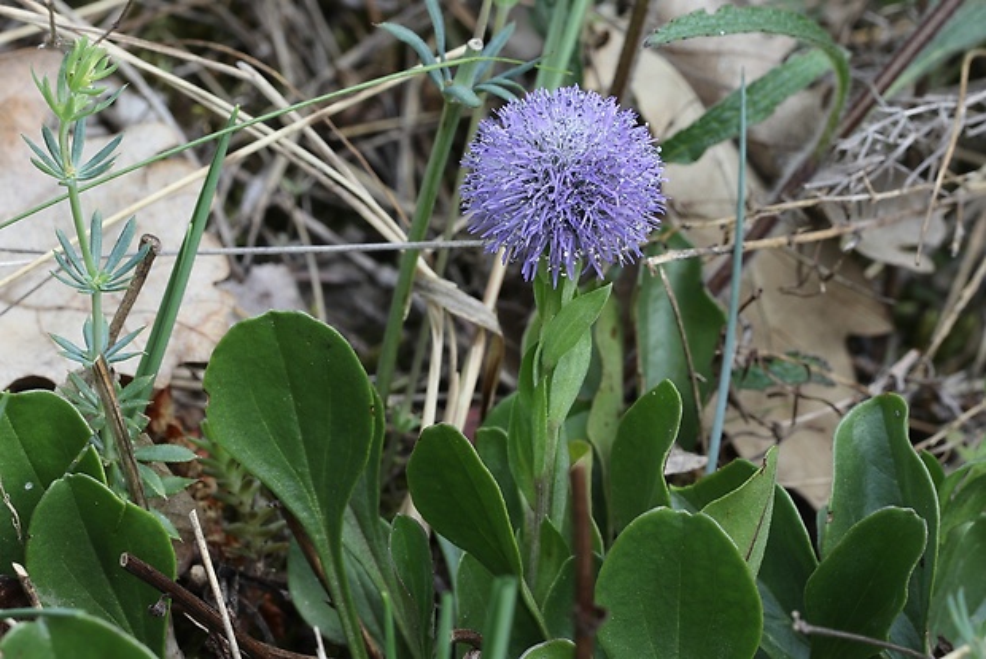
The real-world length of the narrow green grass blade at (733, 293) comes to approximately 3.6 cm.
Seen from the camera, the thin twig at (773, 241) lies at a depth of 17.5 cm.
The scene depth at the narrow green grass blade at (733, 293) is 15.1 cm.
The distance between the lens and the dry brown leaf at (767, 276) is 19.7 cm.
